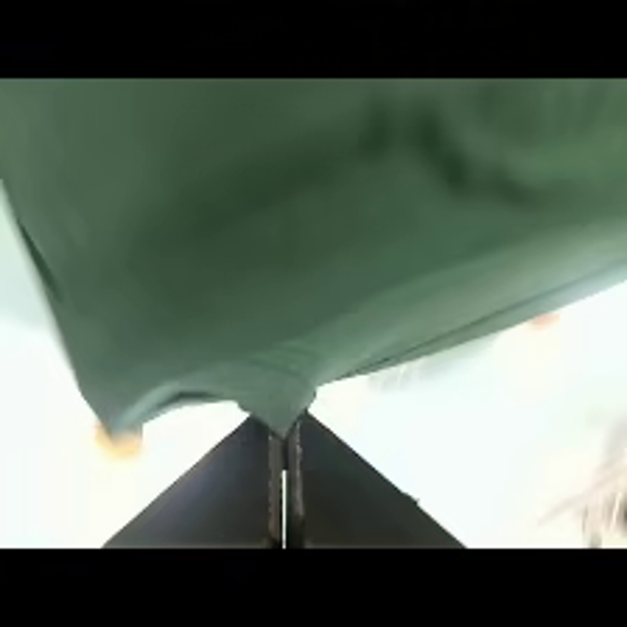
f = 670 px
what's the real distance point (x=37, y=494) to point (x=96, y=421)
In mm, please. That's roughly 37 mm.
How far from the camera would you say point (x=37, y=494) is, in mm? 276 mm, roughly.
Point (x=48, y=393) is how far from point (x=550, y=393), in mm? roughly 383 mm
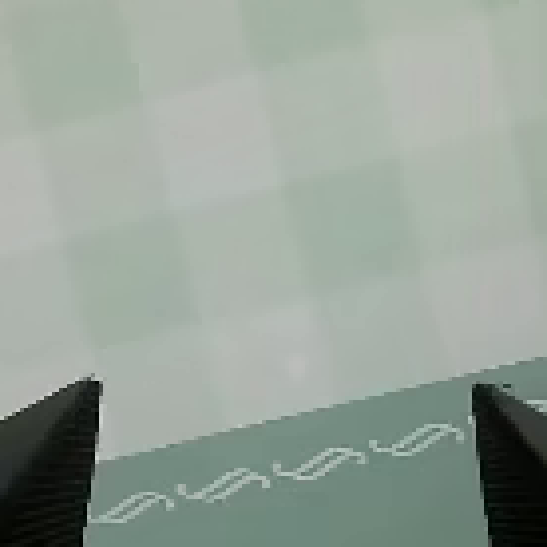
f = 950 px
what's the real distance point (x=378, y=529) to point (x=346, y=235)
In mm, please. That's roughly 102 mm.
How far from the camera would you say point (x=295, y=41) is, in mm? 314 mm, roughly.
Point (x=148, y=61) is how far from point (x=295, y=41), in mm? roughly 49 mm
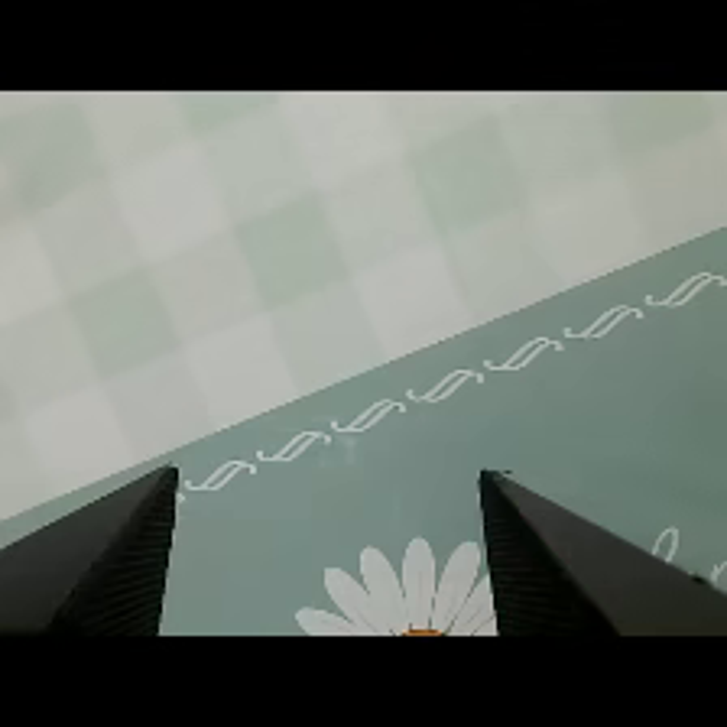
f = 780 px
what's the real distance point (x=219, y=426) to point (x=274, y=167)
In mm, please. That's roughly 111 mm.
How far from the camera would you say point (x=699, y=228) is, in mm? 314 mm, roughly.
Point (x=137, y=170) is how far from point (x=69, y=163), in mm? roughly 29 mm
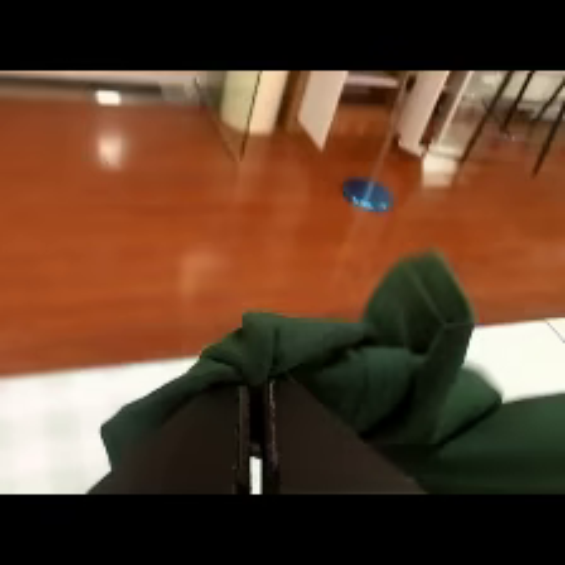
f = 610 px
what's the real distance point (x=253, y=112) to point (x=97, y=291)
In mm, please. That's roughly 1003 mm.
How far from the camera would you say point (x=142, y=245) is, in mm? 1705 mm, roughly.
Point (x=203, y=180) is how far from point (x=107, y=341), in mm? roughly 807 mm
